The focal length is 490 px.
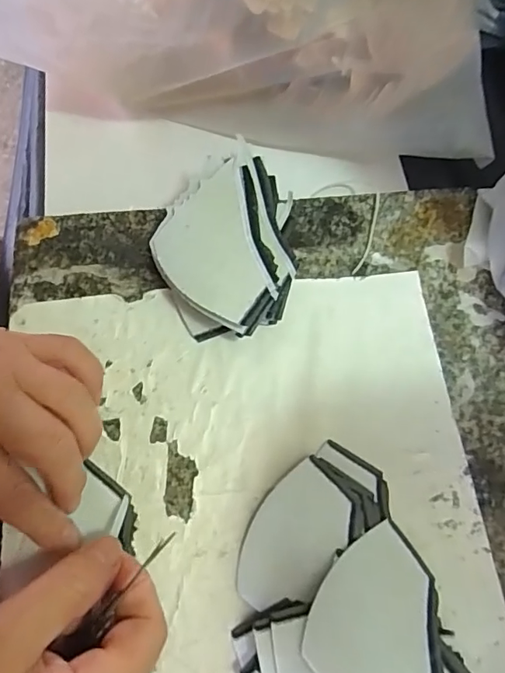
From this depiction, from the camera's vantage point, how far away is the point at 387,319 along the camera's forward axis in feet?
0.988

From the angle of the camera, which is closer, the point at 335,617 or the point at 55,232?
the point at 335,617

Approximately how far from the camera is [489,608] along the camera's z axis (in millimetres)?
275

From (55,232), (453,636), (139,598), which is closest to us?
(139,598)

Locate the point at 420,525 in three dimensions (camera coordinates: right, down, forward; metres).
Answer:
(0.085, 0.095, 0.279)

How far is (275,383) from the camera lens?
290 millimetres

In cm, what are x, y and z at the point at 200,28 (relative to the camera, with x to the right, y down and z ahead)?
(-2.9, -17.4, 25.4)

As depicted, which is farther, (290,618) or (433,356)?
(433,356)

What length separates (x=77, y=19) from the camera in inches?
9.48

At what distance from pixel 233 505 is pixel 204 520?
0.055 feet

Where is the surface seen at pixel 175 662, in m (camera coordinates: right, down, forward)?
(-0.039, 0.154, 0.259)

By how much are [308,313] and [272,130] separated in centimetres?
14.3

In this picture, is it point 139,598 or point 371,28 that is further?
point 371,28

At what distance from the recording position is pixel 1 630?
0.633 ft

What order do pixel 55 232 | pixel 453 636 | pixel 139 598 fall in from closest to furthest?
pixel 139 598
pixel 453 636
pixel 55 232

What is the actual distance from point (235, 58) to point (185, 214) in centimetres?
10.2

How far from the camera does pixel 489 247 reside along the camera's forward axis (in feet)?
1.017

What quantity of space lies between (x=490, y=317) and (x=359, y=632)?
7.15 inches

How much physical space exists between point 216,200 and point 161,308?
72mm

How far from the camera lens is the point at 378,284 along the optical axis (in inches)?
12.02

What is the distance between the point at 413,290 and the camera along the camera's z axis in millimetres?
306

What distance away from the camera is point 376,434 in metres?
0.287

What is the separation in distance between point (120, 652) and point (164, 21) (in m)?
0.299
